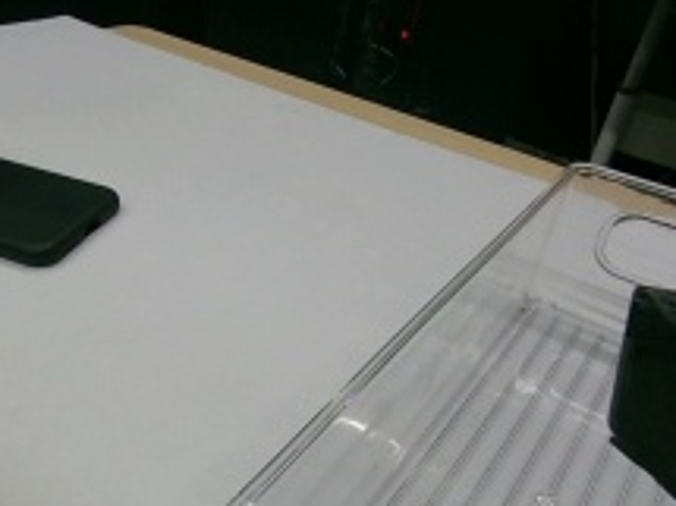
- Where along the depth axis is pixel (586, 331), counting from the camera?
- 340 mm.
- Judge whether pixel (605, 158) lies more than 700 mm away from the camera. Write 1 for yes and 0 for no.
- 1
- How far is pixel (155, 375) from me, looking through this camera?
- 265 mm.
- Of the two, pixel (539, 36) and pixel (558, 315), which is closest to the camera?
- Pixel (558, 315).
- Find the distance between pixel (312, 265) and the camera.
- 354 mm.
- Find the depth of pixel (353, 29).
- 2023 mm.
